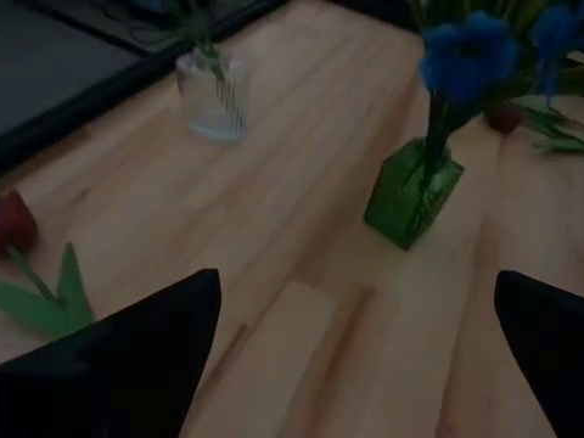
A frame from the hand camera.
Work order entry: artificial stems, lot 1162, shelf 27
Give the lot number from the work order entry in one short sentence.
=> The lot number is 1162.
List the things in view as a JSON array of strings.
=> ["green vase", "blue flowers", "clear glass vase", "green stems", "red flowers", "wooden tabletop", "gripper fingers"]
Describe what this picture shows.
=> A dimly lit wooden tabletop holds a green vase with blue flowers, a clear glass vase with green stems, and red flowers lying on the surface, with dark gripper fingers at the lower left and right edges.
How much distance lies between pixel (567, 307) and the green vase at (413, 196), point to point?
=> About 24.0 centimetres.
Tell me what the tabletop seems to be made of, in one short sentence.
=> It seems to be made of wood.
